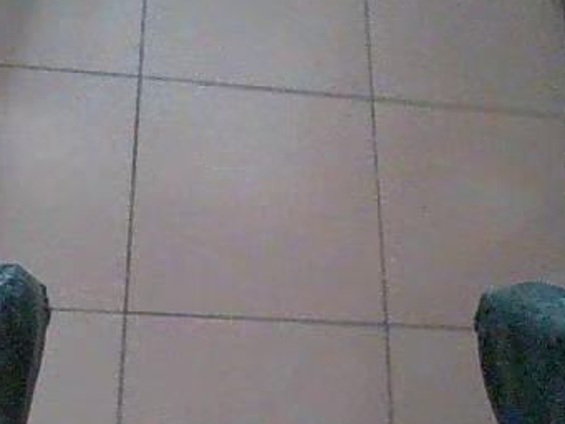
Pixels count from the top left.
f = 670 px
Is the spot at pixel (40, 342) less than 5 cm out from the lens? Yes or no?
no
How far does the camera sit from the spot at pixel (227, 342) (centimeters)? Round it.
approx. 70 cm
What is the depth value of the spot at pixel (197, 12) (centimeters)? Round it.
approx. 85 cm
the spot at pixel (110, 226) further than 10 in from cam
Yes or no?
yes
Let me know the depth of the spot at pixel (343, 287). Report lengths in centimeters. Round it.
approx. 76 cm
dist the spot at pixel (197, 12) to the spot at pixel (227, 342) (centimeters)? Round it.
approx. 41 cm
